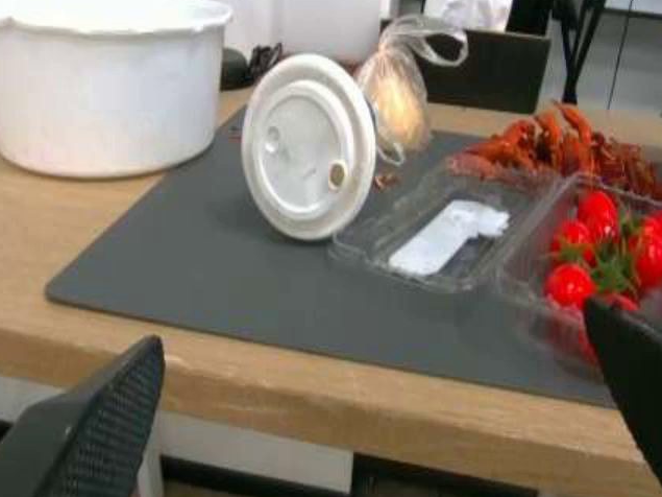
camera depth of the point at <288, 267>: 320 millimeters
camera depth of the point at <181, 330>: 263 millimeters
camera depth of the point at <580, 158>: 444 millimeters
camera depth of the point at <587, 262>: 319 millimeters
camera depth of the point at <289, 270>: 318 millimeters
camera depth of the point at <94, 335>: 256 millimeters
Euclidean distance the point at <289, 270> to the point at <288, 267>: 3 millimeters
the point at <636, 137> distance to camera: 692 millimeters
